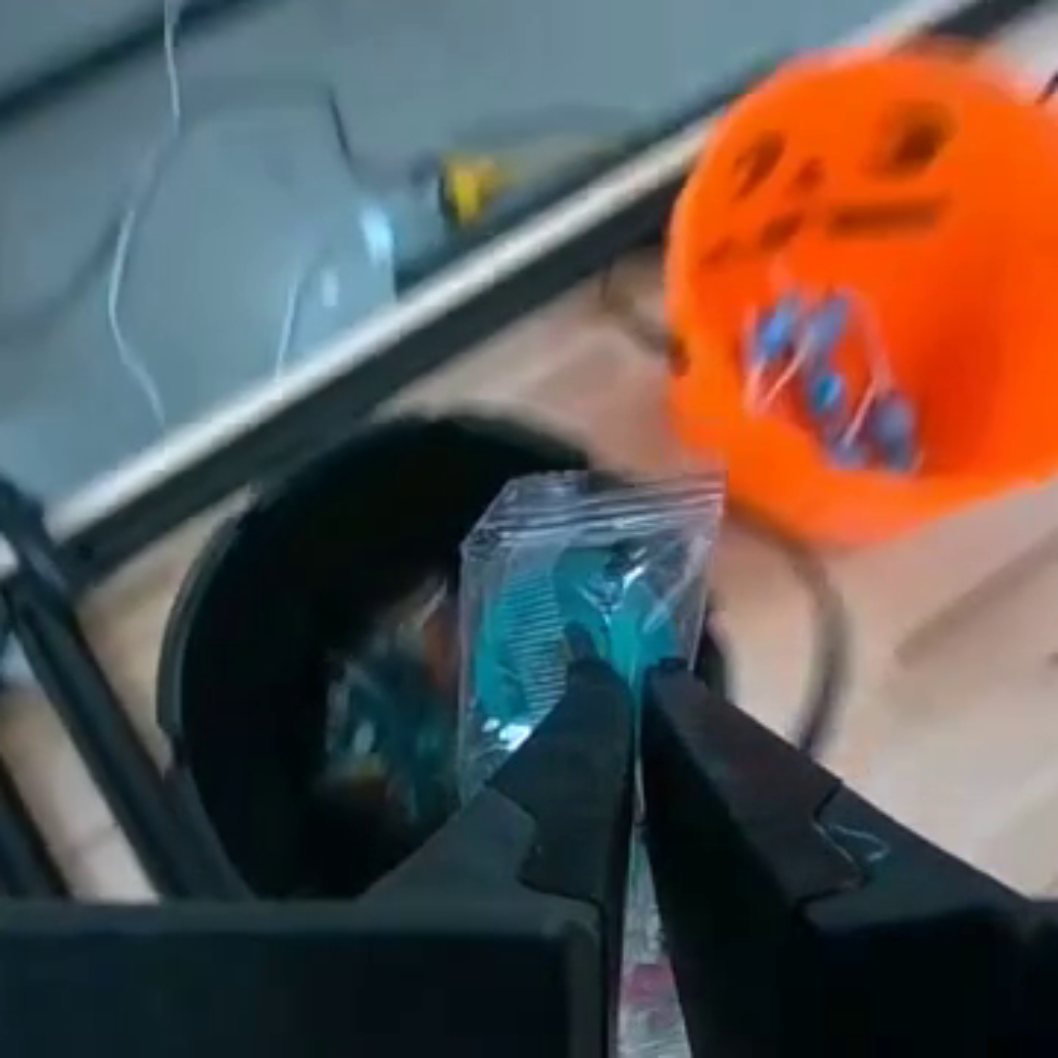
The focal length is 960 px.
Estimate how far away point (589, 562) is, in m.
0.121
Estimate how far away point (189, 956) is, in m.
0.035
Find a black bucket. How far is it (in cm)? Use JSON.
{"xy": [348, 533], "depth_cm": 36.3}
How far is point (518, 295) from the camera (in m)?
0.466
